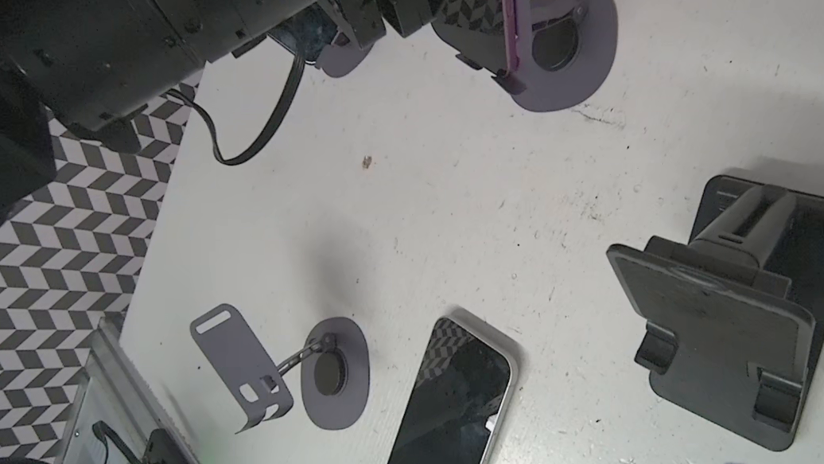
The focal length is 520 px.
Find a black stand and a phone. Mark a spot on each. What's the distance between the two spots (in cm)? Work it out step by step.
Black stand: pixel (734, 296), depth ≈ 16.7 cm
Phone: pixel (464, 383), depth ≈ 34.9 cm
Difference across the image ≈ 12.0 cm
Depth difference = 34.9 − 16.7 = 18.2 cm
Total distance = √(difference across the image² + depth difference²) = √(12.0² + 18.2²) = 21.8 cm
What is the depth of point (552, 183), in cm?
34.4
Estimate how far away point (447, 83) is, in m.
0.408
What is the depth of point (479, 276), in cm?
36.5
